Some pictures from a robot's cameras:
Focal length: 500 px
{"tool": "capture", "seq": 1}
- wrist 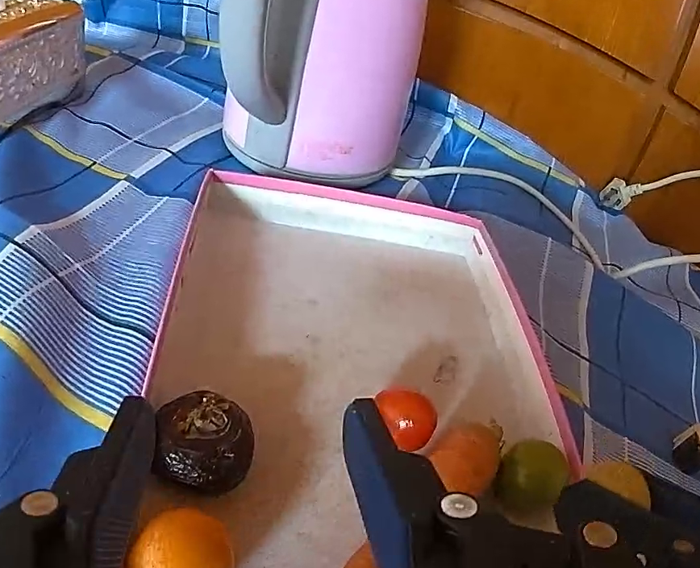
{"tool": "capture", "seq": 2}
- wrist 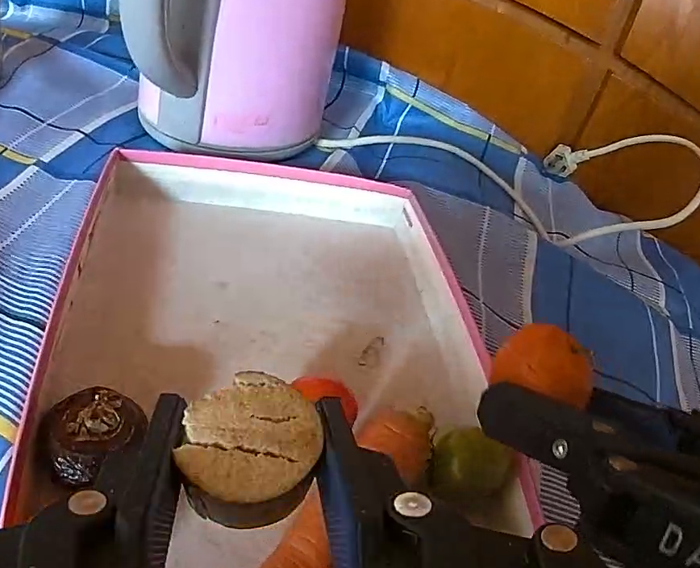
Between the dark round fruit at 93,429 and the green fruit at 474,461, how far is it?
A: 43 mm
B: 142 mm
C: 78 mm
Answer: B
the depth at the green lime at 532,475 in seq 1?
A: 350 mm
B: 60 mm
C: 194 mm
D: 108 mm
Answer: C
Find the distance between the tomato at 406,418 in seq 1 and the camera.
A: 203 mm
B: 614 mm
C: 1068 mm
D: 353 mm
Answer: A
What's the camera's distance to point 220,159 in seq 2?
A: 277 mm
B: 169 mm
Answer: A
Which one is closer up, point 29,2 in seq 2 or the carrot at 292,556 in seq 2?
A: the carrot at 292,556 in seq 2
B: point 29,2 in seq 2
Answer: A
